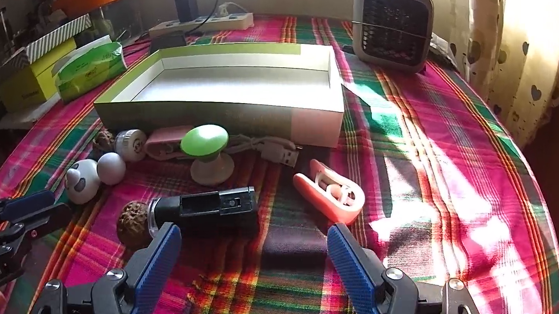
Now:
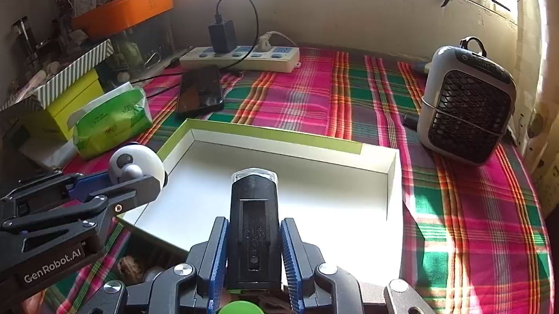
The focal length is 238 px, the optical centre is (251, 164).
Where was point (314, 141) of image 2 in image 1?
[261, 48]
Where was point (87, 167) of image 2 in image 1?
[66, 107]
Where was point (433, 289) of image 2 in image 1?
[389, 137]
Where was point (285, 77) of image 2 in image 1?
[241, 32]
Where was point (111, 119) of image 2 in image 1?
[91, 65]
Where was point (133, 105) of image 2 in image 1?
[112, 52]
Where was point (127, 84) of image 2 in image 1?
[107, 37]
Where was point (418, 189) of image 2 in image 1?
[358, 81]
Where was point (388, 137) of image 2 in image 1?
hidden
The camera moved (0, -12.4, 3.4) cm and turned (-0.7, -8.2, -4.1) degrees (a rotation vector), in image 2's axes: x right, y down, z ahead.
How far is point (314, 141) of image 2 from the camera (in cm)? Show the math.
Same point in image 1: (261, 48)
Lens distortion: too large to triangulate
Depth by eye: about 23.2 cm
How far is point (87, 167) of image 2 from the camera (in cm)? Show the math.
Same point in image 1: (66, 107)
Lens distortion: too large to triangulate
Depth by eye: about 30.7 cm
